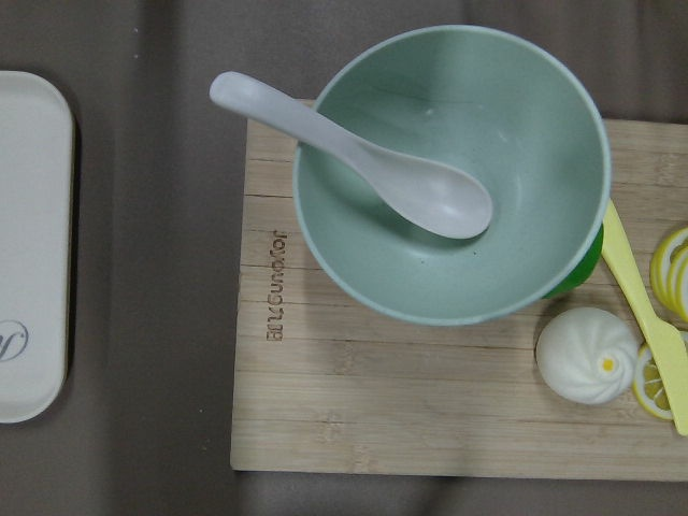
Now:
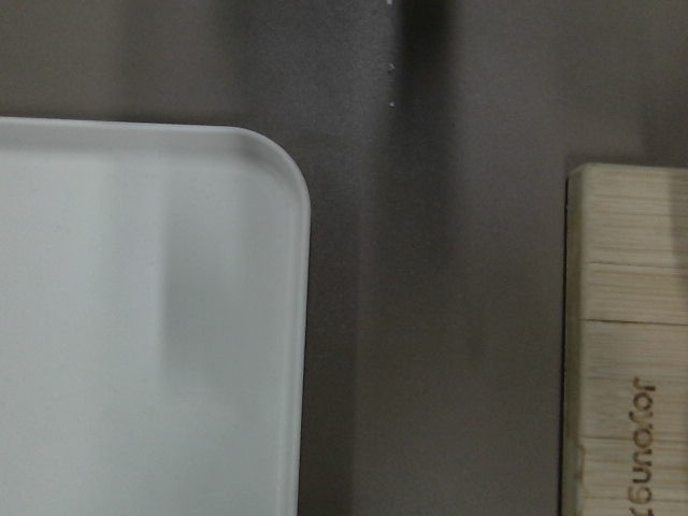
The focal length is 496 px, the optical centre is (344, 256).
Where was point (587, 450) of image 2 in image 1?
[243, 273]
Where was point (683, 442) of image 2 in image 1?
[303, 268]
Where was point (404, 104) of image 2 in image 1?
[140, 56]
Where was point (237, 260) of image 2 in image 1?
[29, 158]
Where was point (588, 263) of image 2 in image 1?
[248, 160]
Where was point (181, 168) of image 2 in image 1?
out of view
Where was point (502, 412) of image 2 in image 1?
[200, 254]
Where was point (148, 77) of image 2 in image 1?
out of view
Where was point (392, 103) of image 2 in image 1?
[132, 55]
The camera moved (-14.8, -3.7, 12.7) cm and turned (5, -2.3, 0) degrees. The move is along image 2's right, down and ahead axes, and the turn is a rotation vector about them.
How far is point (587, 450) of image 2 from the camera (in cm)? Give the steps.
Match in image 1: (243, 273)
Lens distortion: small
Corrected for the turn = (243, 273) rotated by (-5, 2.3, 0) degrees = (263, 316)
Disparity in x = 263 − 587 = -324 px
Pixels from centre = 263 − 344 = -81 px
Depth = (focal length × move right − pixels from centre × move ahead) / disparity = (496 × (-14.8) − (-81) × 12.7) / (-324) = (-7340.8 − (-1028.7)) / (-324) = -6312.1 / (-324) = 19.5 cm
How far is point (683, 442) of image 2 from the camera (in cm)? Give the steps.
Match in image 1: (303, 268)
Lens distortion: small
Corrected for the turn = (303, 268) rotated by (-5, 2.3, 0) degrees = (323, 311)
Disparity in x = 323 − 683 = -360 px
Pixels from centre = 323 − 344 = -21 px
Depth = (focal length × move right − pixels from centre × move ahead) / disparity = (496 × (-14.8) − (-21) × 12.7) / (-360) = (-7340.8 − (-266.7)) / (-360) = -7074.1 / (-360) = 19.7 cm
